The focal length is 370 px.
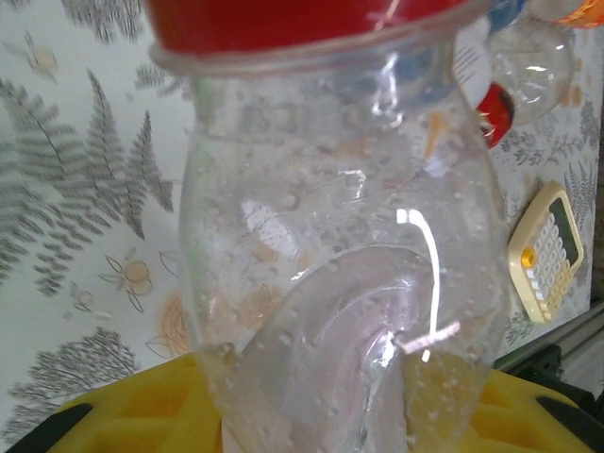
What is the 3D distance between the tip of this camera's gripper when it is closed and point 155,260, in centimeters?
12.1

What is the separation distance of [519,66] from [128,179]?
0.298 metres

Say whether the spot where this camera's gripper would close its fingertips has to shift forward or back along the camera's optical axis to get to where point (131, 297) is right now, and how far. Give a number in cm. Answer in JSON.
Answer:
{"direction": "forward", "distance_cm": 8.6}

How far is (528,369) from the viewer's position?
428mm

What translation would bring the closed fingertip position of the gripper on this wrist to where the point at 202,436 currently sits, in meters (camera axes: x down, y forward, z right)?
(0.003, -0.030, -0.020)

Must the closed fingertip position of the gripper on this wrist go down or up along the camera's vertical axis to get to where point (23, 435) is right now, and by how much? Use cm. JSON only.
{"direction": "down", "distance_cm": 5.6}

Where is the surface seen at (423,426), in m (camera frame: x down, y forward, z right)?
(0.036, 0.065, 0.021)

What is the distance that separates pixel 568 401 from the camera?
0.062 meters

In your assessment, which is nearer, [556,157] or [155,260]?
[155,260]

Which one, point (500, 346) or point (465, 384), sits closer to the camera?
point (465, 384)

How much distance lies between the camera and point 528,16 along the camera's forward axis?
384 millimetres

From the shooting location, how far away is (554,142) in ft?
1.457

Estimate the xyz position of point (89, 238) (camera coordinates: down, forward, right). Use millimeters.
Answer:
(5, 167, -99)

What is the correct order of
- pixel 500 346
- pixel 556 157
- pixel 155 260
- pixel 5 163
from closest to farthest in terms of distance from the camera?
1. pixel 5 163
2. pixel 155 260
3. pixel 500 346
4. pixel 556 157

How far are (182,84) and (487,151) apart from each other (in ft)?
0.940

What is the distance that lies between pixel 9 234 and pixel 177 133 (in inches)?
3.34

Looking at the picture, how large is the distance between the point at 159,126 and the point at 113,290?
3.25 inches

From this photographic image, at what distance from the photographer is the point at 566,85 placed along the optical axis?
0.942ft

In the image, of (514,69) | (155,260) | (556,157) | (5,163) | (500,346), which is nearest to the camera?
(5,163)

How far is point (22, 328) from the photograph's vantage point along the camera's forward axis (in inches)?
6.10

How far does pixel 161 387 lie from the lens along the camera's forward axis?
0.234 feet

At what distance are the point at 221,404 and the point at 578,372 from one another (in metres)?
0.659

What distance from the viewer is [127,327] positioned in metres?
0.179

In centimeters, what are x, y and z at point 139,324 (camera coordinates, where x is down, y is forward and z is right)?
(4.8, 18.2, -8.3)

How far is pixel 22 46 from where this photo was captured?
0.488ft

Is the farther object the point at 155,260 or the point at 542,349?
the point at 542,349

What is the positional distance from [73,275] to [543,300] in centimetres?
43.9
